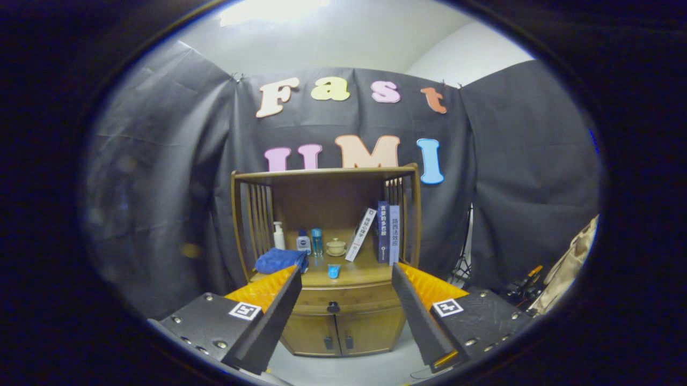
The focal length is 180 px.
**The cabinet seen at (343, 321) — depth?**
43.9cm

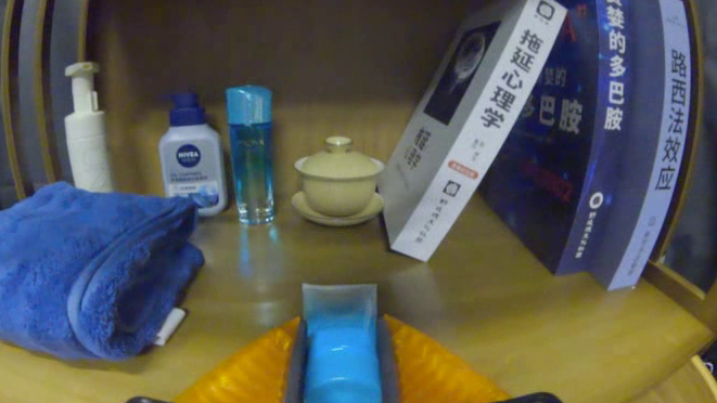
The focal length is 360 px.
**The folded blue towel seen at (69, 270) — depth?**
12.3cm

